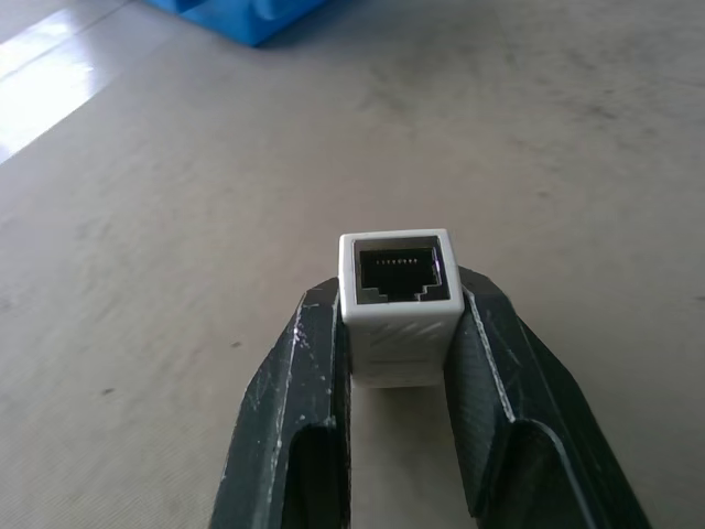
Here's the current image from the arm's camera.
Question: Find which of the white coupler located at (397, 301) and pixel (30, 128) lies farther from the camera.
Answer: pixel (30, 128)

Question: Pixel (174, 111) or pixel (346, 248): which one is farther away from the camera?
Answer: pixel (174, 111)

Question: Pixel (144, 500) or pixel (506, 159): which one is nearer the camera?
Answer: pixel (144, 500)

Question: How much distance separates the camera from pixel (584, 39), in millimetres? A rough figure will do.
Answer: 189

Question: Can you measure pixel (378, 71) to the white coupler located at (397, 301), in millimetres? A rough figure will do.
Answer: 132

Question: Tell me the distance from the viewpoint to pixel (378, 71). In millimetres, please. A rough figure will do.
Answer: 176

